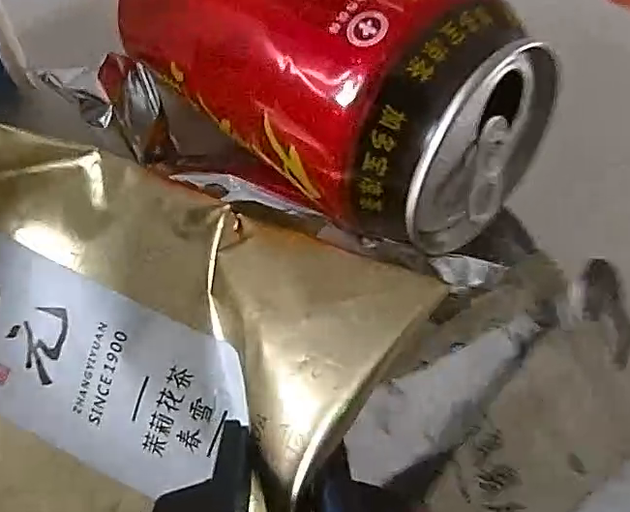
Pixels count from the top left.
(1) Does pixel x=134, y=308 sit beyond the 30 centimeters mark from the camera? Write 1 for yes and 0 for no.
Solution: 0
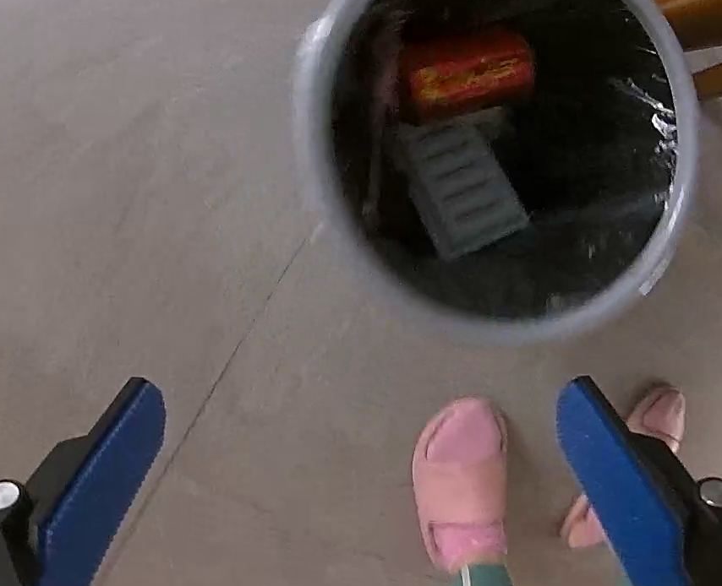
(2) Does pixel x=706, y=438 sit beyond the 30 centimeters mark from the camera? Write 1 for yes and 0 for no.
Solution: 1
